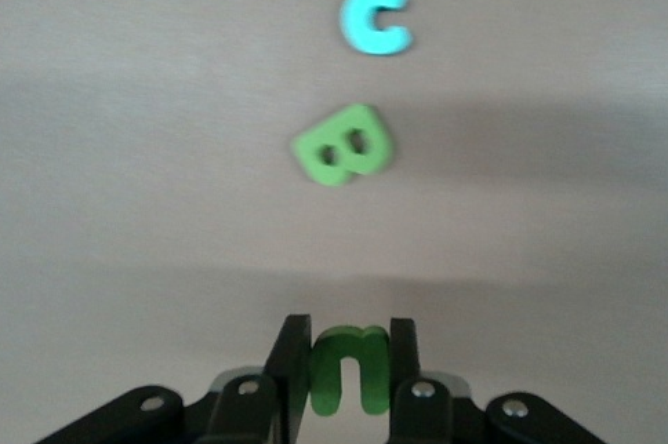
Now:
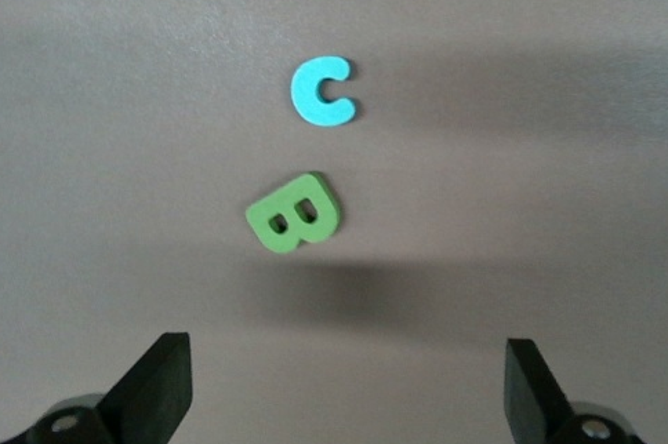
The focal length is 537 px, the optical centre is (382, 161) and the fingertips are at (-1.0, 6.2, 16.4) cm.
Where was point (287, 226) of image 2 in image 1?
[335, 158]
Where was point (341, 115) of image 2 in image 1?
[395, 41]
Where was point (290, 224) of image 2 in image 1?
[338, 155]
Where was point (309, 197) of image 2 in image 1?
[359, 128]
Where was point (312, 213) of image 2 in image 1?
[362, 144]
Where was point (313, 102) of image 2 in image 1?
[365, 30]
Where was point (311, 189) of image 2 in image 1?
[361, 119]
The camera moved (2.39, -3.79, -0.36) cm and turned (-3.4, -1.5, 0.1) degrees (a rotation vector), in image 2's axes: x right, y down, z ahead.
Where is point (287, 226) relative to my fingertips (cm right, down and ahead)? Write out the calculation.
Same point in image 1: (335, 158)
Lens distortion: small
With the camera's turn undone = (335, 158) rotated by (3.4, 1.5, -0.1) degrees = (349, 126)
Parallax in y = 126 - 226 = -100 px
Pixels from centre = 126 - 161 = -35 px
Depth = (focal length * move down - pixels from centre * move ahead) / parallax = (537 * (-3.79) - (-35) * (-0.36)) / (-100) = (-2035.23 - 12.6) / (-100) = -2047.83 / (-100) = 20.5 cm
Right of the camera = (x - centre x) * depth / focal length = (287 - 382) * 20.5 / 537 = -3.6 cm
Down from the camera = (y - centre y) * depth / focal length = (226 - 161) * 20.5 / 537 = 2.5 cm
Offset = (right, down, depth) - fingertips = (-3.6, 2.5, 20.5) - (-1.0, 6.2, 16.4) = (-2.6, -3.7, 4.1) cm
Between the fingers? no
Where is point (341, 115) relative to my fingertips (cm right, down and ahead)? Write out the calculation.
Same point in image 1: (395, 41)
Lens distortion: small
With the camera's turn undone = (395, 41) rotated by (3.4, 1.5, -0.1) degrees = (409, 7)
Parallax in y = 7 - 115 = -108 px
Pixels from centre = 7 - 161 = -154 px
Depth = (focal length * move down - pixels from centre * move ahead) / parallax = (537 * (-3.79) - (-154) * (-0.36)) / (-108) = (-2035.23 - 55.44) / (-108) = -2090.67 / (-108) = 19.4 cm
Right of the camera = (x - centre x) * depth / focal length = (341 - 382) * 19.4 / 537 = -1.5 cm
Down from the camera = (y - centre y) * depth / focal length = (115 - 161) * 19.4 / 537 = -1.7 cm
Offset = (right, down, depth) - fingertips = (-1.5, -1.7, 19.4) - (-1.0, 6.2, 16.4) = (-0.5, -7.9, 3.0) cm
Between the fingers? no
